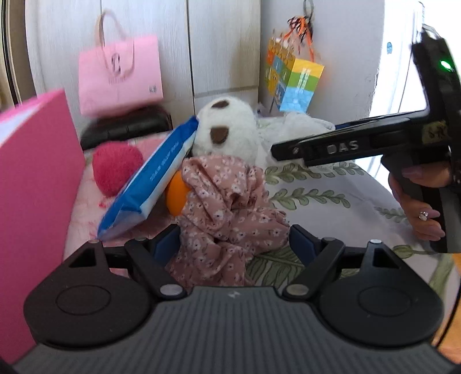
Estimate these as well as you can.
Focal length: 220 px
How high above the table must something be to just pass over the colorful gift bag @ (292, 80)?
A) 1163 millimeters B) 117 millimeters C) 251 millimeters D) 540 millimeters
B) 117 millimeters
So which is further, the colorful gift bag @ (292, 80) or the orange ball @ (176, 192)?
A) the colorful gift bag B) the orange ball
A) the colorful gift bag
